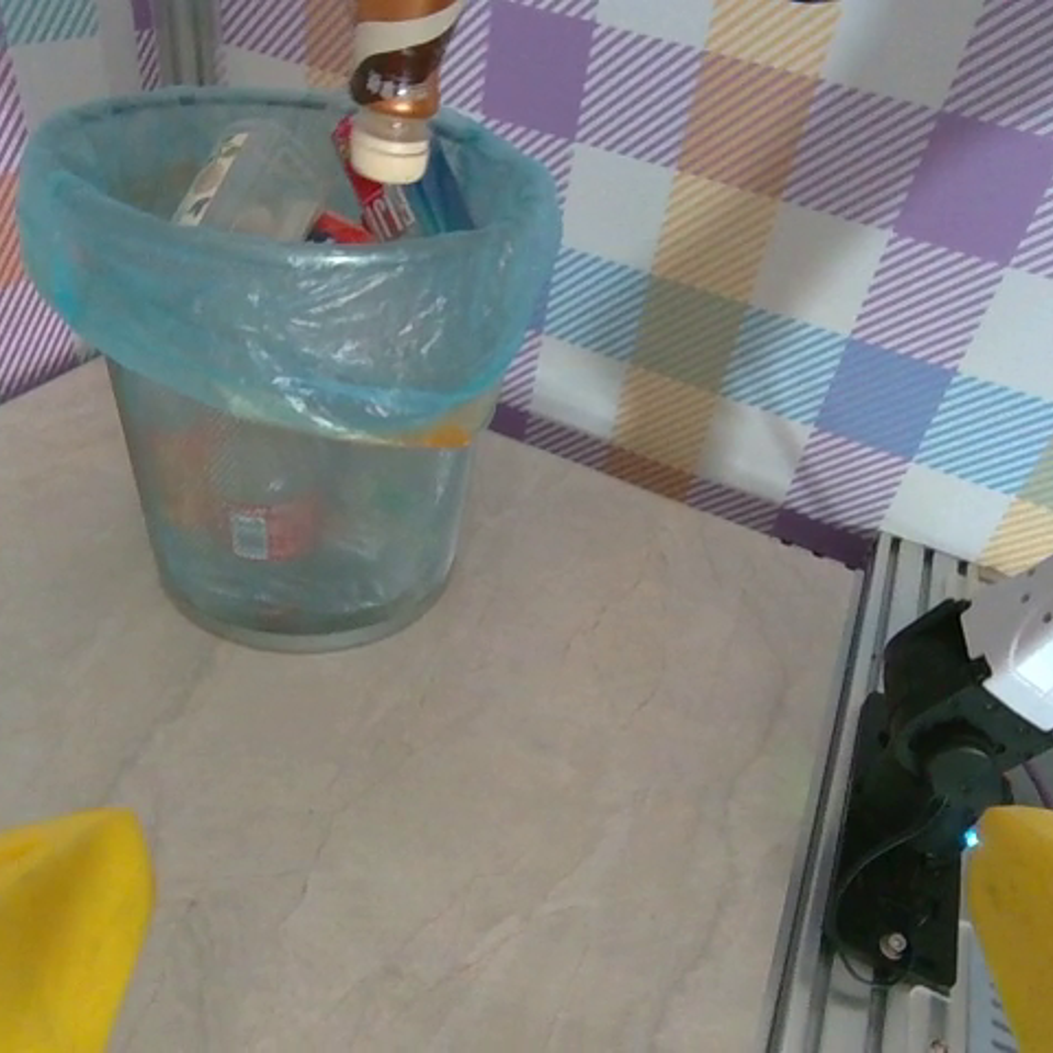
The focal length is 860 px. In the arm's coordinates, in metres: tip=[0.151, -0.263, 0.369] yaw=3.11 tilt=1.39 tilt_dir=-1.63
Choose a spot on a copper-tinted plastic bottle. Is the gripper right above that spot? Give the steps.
Copper-tinted plastic bottle: pixel (398, 80)
Spot straight below the gripper: below the picture
Gap right in the picture: about -0.070 m
Gap up in the picture: about 0.373 m
Picture right, in the arm's axes = (cos(yaw), sin(yaw)) = (cos(3.11), sin(3.11)) = (-1.000, 0.032)
Picture up, in the arm's axes = (-sin(yaw), cos(yaw)) = (-0.032, -1.000)
Move = gap right * picture right + gap up * picture up = -0.070 * (-1.000, 0.032) + 0.373 * (-0.032, -1.000) = (0.058, -0.375) m
New position = tip + move = (0.151, -0.263) + (0.058, -0.375) = (0.209, -0.638) m
Distance to move = sqrt(0.058^2 + (-0.375)^2) = 0.379 m
Lined up (within 0.02 m)? 0.379 >= 0.02, so no
